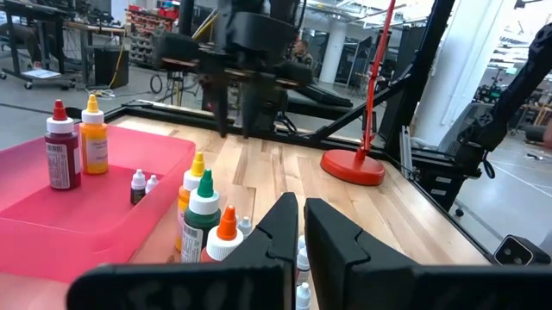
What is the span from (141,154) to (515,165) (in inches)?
181.50

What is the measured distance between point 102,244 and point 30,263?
6.9 centimetres

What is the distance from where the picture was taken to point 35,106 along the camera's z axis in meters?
2.747

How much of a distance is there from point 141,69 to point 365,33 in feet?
12.116

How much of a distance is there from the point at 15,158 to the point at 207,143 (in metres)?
0.336

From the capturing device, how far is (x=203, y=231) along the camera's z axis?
0.263m

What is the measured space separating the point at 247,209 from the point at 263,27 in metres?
0.271

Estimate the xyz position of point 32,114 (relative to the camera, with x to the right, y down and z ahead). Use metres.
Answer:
(-2.298, -0.404, 2.578)

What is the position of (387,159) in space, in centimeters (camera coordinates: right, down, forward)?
(30.0, 0.7, 76.5)

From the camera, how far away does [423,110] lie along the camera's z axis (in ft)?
11.963

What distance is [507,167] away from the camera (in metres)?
3.502

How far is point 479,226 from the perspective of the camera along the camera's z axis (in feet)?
6.975

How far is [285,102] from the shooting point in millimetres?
777

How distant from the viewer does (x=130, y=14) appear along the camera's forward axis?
452.1cm

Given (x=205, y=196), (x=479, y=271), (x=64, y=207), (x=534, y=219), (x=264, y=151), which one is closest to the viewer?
(x=479, y=271)

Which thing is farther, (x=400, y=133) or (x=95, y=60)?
(x=95, y=60)

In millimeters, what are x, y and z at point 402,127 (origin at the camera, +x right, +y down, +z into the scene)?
(333, -82, 748)

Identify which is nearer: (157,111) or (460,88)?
(157,111)

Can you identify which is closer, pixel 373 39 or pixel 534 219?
pixel 534 219

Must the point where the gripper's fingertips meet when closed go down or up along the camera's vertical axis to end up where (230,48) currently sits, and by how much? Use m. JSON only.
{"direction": "up", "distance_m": 0.135}

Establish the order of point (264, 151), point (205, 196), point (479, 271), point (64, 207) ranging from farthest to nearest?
point (264, 151) → point (64, 207) → point (205, 196) → point (479, 271)

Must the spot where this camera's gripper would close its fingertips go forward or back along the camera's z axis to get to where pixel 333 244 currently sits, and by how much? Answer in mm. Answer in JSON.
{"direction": "back", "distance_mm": 40}

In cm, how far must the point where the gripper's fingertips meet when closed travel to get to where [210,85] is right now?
24.2

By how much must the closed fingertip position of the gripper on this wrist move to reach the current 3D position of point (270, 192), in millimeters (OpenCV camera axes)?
(-25, 44, 393)

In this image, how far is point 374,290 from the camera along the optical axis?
0.049 m

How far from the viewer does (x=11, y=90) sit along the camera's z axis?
2.979 meters

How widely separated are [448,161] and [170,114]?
0.785m
